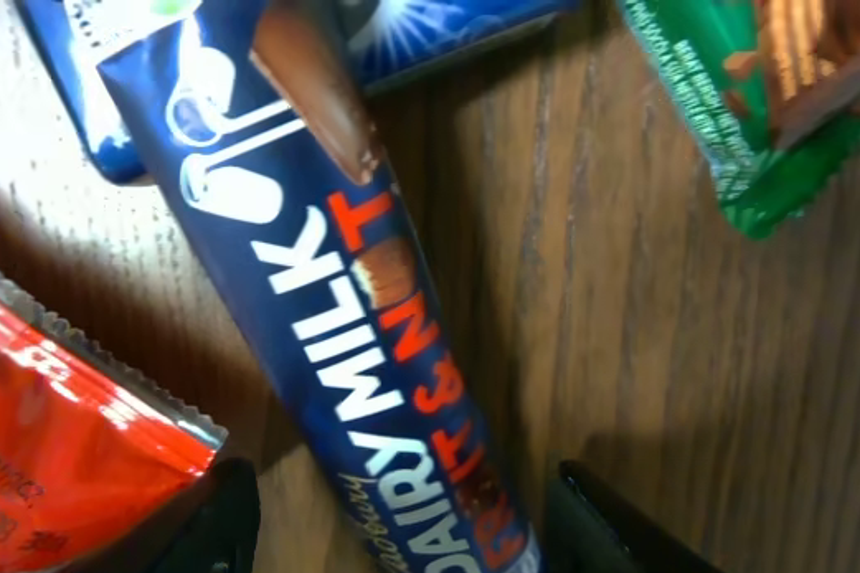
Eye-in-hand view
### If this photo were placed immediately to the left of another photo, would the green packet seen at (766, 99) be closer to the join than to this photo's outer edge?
yes

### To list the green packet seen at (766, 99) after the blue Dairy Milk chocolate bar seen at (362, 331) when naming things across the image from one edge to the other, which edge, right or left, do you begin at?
left

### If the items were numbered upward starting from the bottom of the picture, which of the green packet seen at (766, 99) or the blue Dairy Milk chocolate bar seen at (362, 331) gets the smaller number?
the blue Dairy Milk chocolate bar

